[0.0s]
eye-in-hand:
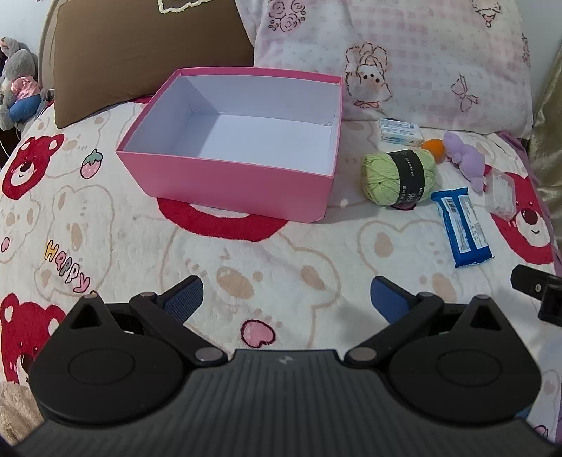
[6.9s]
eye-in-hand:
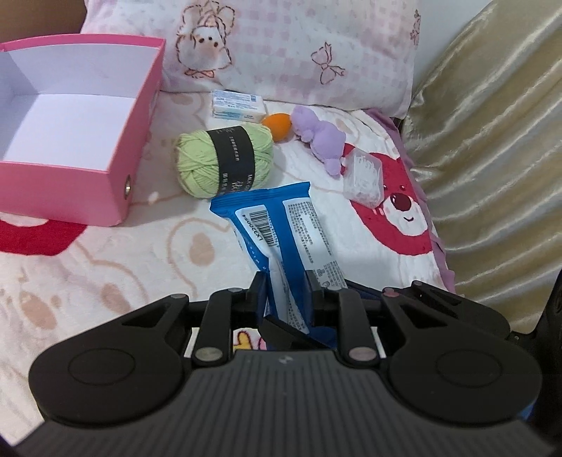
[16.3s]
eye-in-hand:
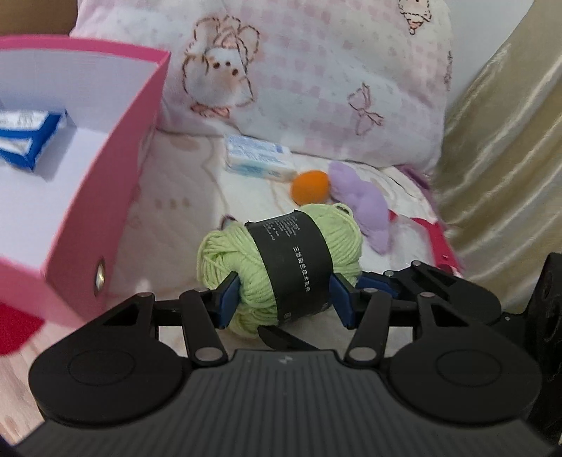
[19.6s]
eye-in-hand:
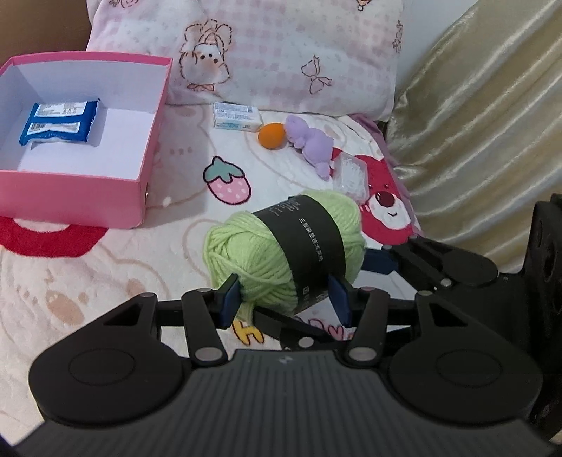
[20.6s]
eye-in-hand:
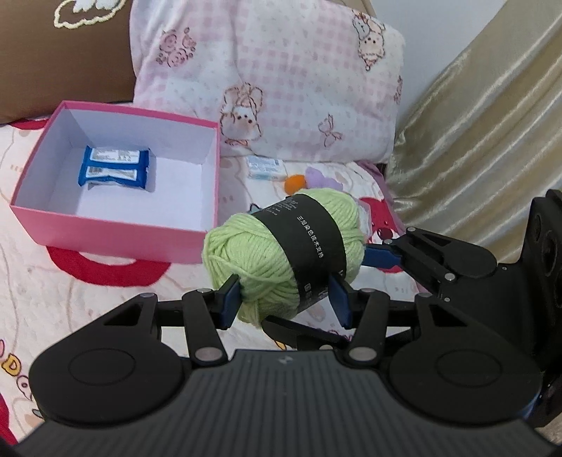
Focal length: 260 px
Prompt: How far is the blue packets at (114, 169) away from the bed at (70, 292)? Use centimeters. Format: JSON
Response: {"estimate_cm": 20.8}

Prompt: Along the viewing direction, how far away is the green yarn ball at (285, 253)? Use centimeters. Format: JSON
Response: {"estimate_cm": 14.0}

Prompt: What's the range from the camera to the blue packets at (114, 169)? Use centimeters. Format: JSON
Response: {"estimate_cm": 36.0}

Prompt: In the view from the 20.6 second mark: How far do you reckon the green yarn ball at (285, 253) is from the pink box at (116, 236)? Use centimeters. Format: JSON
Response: {"estimate_cm": 24.3}

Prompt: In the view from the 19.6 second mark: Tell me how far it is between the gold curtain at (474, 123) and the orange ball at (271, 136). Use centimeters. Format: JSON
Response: {"estimate_cm": 66.6}

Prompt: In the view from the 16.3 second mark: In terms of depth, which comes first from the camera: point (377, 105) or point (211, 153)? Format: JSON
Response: {"estimate": "point (211, 153)"}

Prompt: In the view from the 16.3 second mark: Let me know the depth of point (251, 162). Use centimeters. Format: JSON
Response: {"estimate_cm": 27.2}

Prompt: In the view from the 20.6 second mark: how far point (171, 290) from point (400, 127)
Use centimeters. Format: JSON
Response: {"estimate_cm": 99.0}

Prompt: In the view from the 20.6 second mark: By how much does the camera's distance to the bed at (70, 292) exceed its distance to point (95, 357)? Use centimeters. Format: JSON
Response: {"estimate_cm": 21.1}

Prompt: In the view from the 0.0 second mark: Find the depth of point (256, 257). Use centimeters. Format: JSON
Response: {"estimate_cm": 32.7}

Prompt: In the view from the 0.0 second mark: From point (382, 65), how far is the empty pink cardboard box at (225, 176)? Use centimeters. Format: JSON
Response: {"estimate_cm": 34.3}

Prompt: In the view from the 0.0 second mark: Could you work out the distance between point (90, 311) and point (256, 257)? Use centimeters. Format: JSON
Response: {"estimate_cm": 25.7}

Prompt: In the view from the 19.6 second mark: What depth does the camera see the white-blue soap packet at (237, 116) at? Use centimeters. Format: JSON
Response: {"estimate_cm": 39.7}

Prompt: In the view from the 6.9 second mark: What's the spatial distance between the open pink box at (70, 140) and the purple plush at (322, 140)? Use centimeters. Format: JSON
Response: {"estimate_cm": 35.8}

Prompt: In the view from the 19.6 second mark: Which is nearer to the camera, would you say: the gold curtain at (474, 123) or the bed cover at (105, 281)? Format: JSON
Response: {"estimate": "bed cover"}

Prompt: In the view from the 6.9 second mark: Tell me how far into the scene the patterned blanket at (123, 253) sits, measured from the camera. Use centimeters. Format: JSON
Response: {"estimate_cm": 23.0}

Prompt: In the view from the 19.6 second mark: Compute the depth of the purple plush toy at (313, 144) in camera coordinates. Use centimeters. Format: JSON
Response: {"estimate_cm": 42.3}

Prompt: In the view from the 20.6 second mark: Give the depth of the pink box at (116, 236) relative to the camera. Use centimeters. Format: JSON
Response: {"estimate_cm": 27.2}

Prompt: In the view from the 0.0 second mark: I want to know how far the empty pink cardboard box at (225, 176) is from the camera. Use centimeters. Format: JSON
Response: {"estimate_cm": 29.7}

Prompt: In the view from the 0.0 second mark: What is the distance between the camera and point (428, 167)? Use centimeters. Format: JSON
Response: {"estimate_cm": 32.3}

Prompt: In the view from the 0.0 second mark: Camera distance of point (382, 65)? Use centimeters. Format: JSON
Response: {"estimate_cm": 38.8}

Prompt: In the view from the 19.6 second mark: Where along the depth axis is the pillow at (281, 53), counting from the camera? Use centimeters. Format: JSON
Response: {"estimate_cm": 39.4}

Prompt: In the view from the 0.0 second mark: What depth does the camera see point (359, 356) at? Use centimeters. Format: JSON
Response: {"estimate_cm": 5.8}

